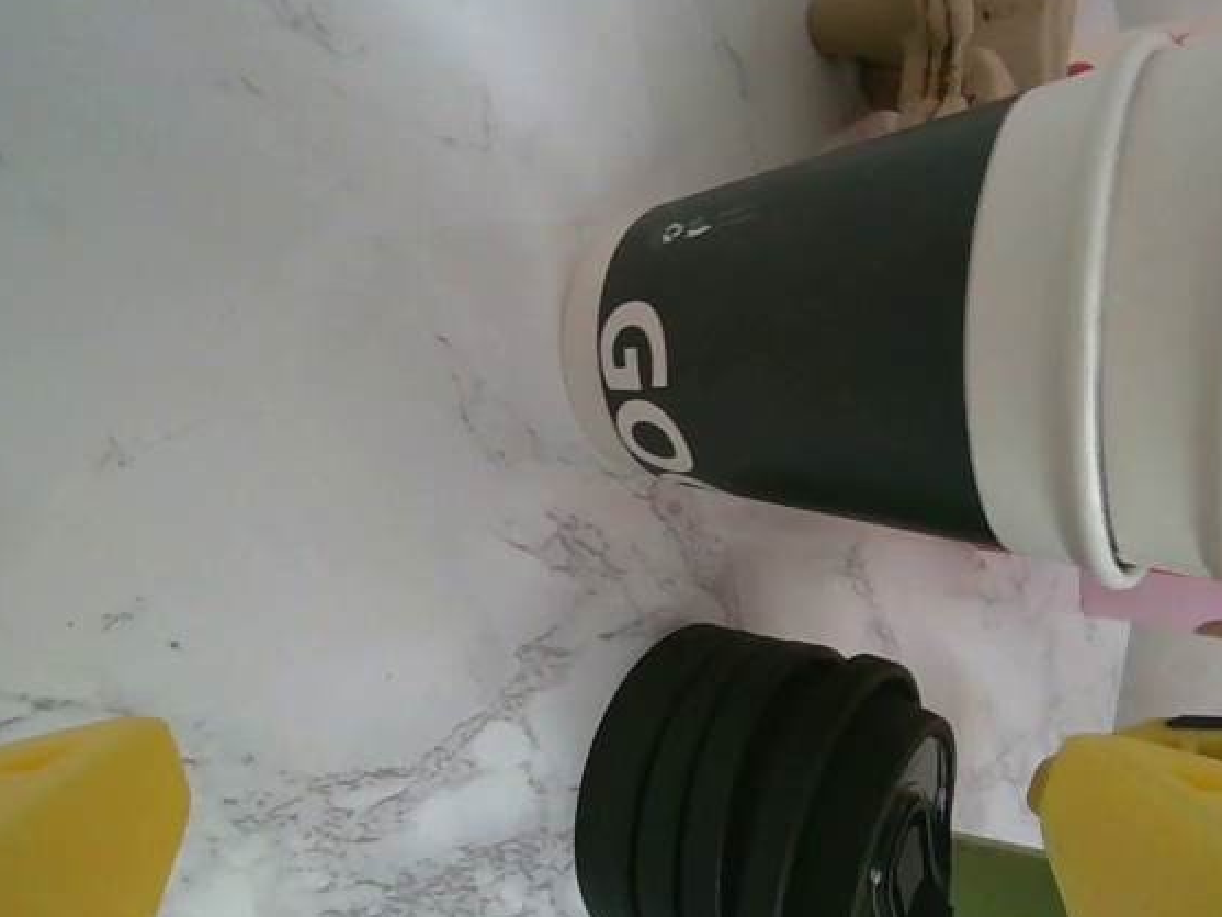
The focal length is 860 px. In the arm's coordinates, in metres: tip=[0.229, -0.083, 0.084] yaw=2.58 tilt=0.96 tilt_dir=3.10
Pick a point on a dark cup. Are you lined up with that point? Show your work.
Dark cup: pixel (830, 354)
Where the gripper would land, going straight down: (264, 648)
Error right in the picture ≈ 0.061 m
Error up in the picture ≈ 0.050 m
Picture right, in the arm's axes = (cos(yaw), sin(yaw)) = (cos(2.58), sin(2.58)) = (-0.846, 0.533)
Picture up, in the arm's axes = (-sin(yaw), cos(yaw)) = (-0.533, -0.846)
Move = error right · picture right + error up · picture up = 0.061 · (-0.846, 0.533) + 0.050 · (-0.533, -0.846) = (-0.078, -0.010) m
Target = tip + move = (0.229, -0.083) + (-0.078, -0.010) = (0.151, -0.093) m
Length of the move = √((-0.078)² + (-0.010)²) = 0.079 m
Lined up (within 0.02 m)? 0.079 ≥ 0.02, so no
